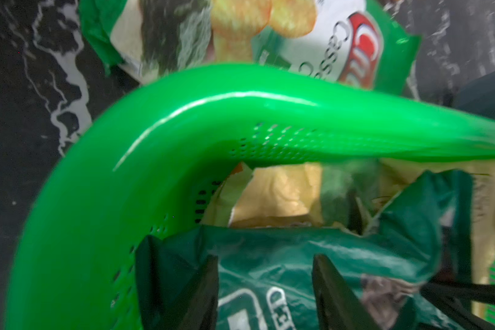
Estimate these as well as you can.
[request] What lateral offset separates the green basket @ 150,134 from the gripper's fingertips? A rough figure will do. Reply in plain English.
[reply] Just about 39 millimetres to the left.
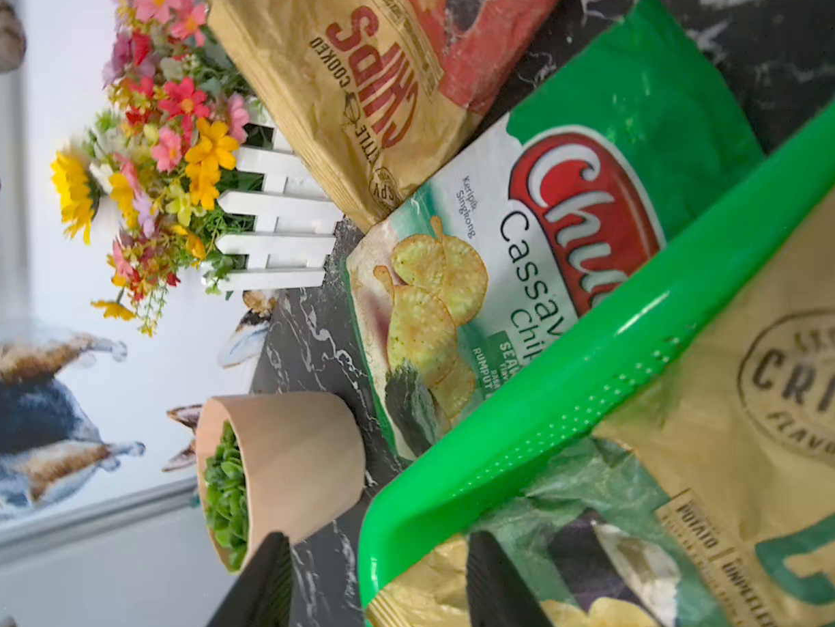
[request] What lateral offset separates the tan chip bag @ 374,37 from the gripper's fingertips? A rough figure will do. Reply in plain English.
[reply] Just about 8 millimetres to the left.
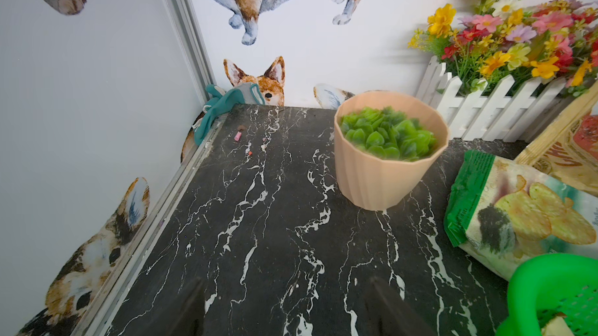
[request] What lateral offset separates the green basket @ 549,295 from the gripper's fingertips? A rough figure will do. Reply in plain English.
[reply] Just about 245 millimetres to the right.
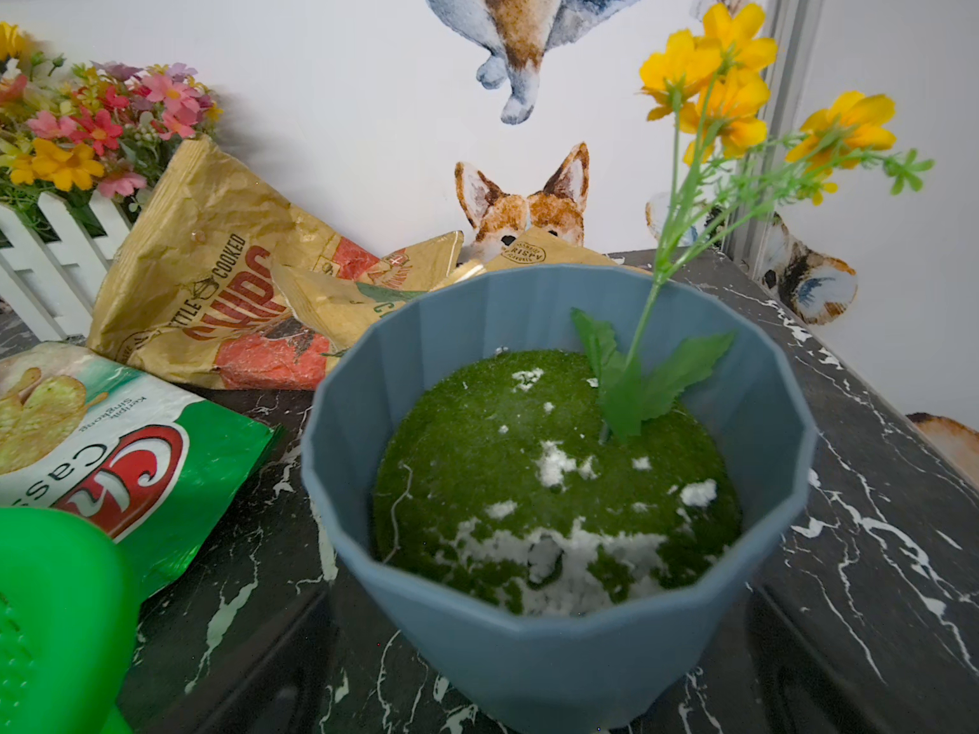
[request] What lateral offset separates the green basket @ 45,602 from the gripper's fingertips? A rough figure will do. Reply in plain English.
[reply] Just about 130 millimetres to the left.
